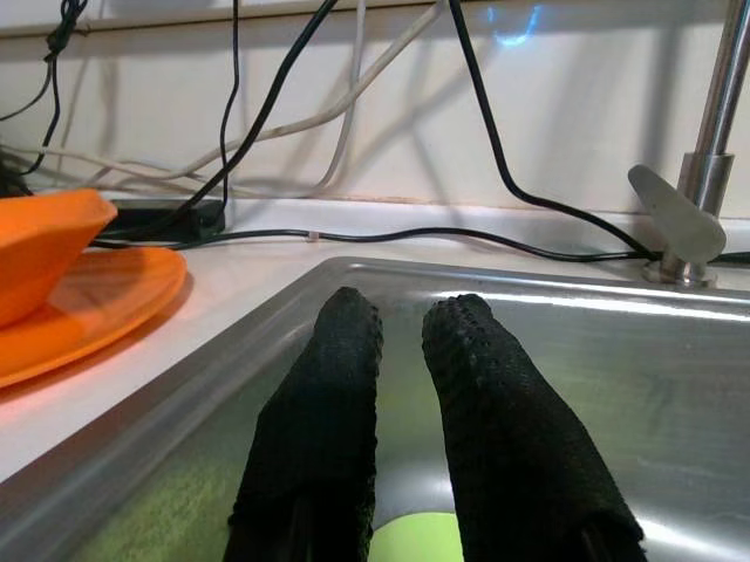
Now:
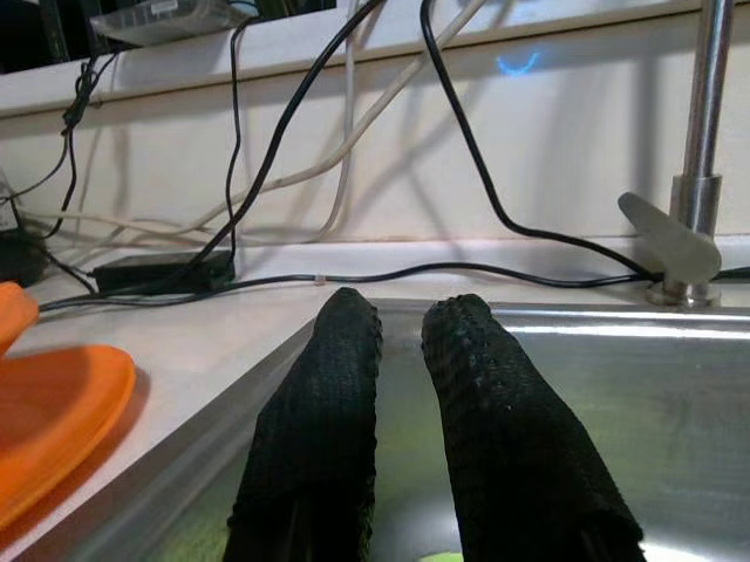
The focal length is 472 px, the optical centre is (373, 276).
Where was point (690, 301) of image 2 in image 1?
[687, 281]
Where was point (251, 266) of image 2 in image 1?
[242, 218]
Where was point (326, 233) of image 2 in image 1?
[322, 189]
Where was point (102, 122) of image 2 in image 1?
[89, 53]
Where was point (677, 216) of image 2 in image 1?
[685, 193]
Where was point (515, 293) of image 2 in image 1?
[512, 262]
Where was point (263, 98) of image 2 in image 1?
[263, 40]
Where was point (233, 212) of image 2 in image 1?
[227, 160]
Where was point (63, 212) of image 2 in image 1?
[45, 147]
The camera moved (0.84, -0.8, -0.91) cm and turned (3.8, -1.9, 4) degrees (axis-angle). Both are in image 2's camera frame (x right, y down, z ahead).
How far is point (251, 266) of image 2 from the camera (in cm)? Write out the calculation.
In image 1: (242, 218)
Lens distortion: small
Corrected for the turn = (242, 218) rotated by (-3.8, 1.9, -4) degrees = (257, 258)
Disparity in y = 258 - 266 = -8 px, too small to triangulate
Depth ≈ 49.7 cm
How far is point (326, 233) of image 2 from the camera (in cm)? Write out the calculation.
In image 1: (322, 189)
Lens distortion: small
Corrected for the turn = (322, 189) rotated by (-3.8, 1.9, -4) degrees = (333, 224)
Disparity in y = 224 - 233 = -9 px, too small to triangulate
Depth ≈ 47.7 cm
